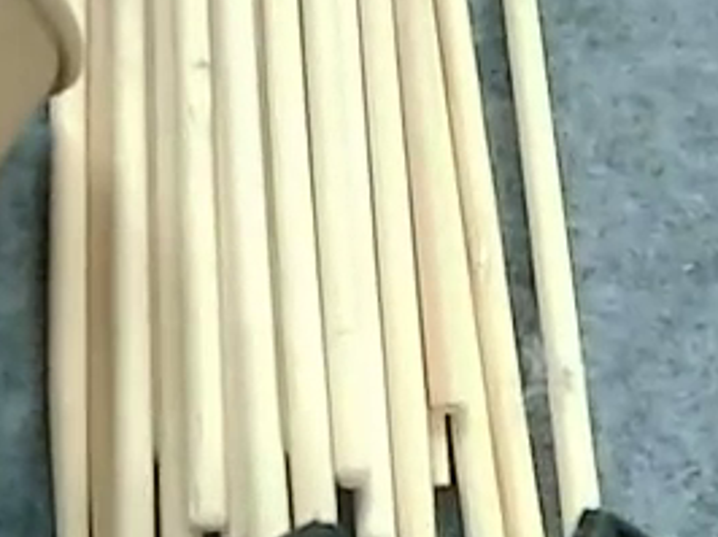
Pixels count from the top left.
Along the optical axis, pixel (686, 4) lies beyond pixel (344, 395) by 0.04 m.
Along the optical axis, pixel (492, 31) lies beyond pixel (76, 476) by 0.04 m.
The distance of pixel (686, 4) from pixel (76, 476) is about 0.13 m.
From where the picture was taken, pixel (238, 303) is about 0.18 m away.
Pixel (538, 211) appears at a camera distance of 0.19 m.
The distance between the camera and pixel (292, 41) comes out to 0.20 m.
